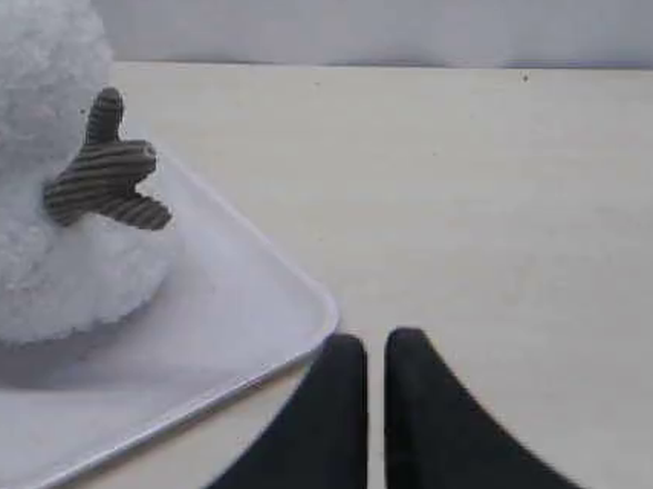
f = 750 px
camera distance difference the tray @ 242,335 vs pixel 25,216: 8.1 centimeters.
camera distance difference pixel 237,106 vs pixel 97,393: 26.2 centimeters.
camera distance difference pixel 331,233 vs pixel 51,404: 11.9 centimeters.
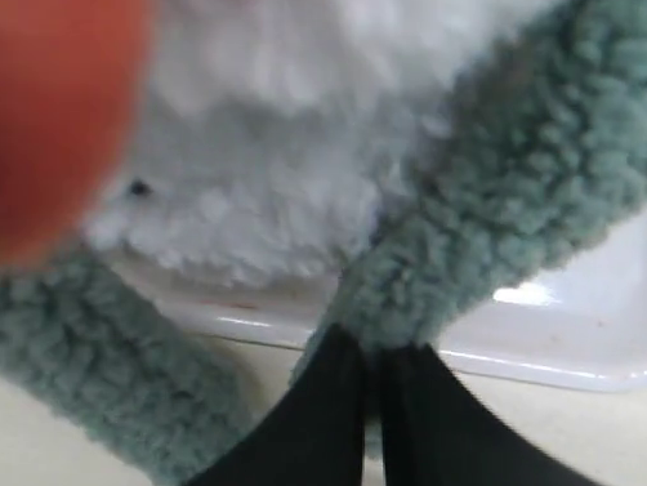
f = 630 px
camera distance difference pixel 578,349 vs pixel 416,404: 9.5 centimeters.
